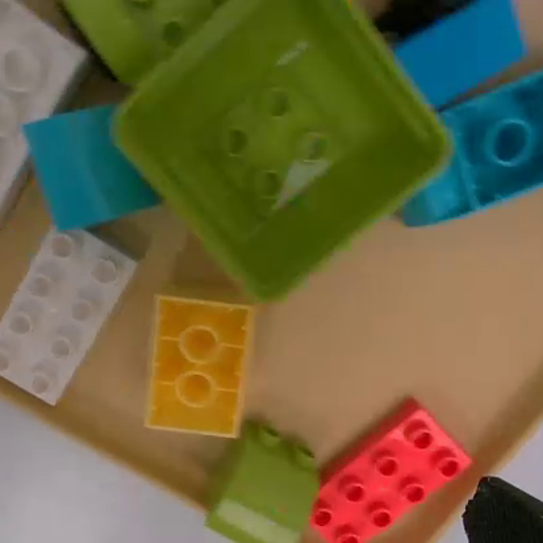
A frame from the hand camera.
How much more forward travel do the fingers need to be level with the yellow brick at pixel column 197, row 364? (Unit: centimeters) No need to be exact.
Approximately 8cm
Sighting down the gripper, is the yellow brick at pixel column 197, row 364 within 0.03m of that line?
Yes
